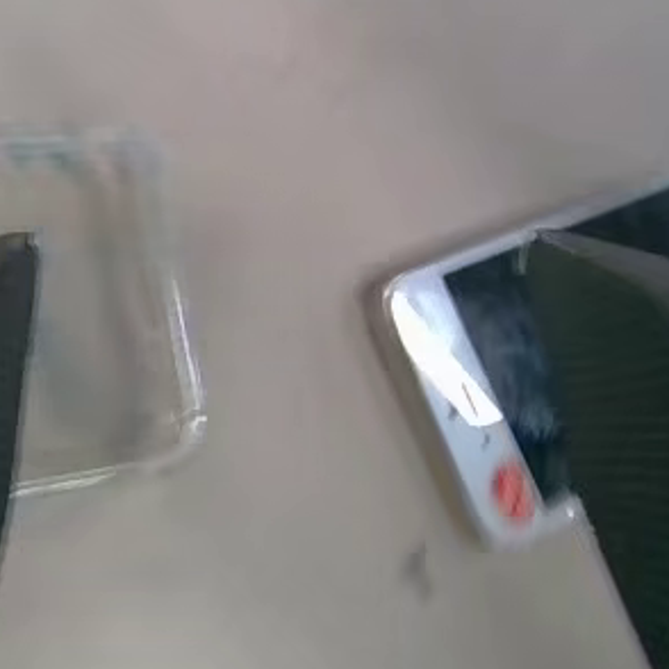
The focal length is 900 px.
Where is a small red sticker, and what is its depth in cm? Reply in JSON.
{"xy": [513, 492], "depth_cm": 17.5}
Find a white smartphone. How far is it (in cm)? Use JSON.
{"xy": [451, 315], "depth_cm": 18.5}
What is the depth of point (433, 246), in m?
0.194
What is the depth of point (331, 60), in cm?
19.6
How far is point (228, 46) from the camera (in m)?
0.187
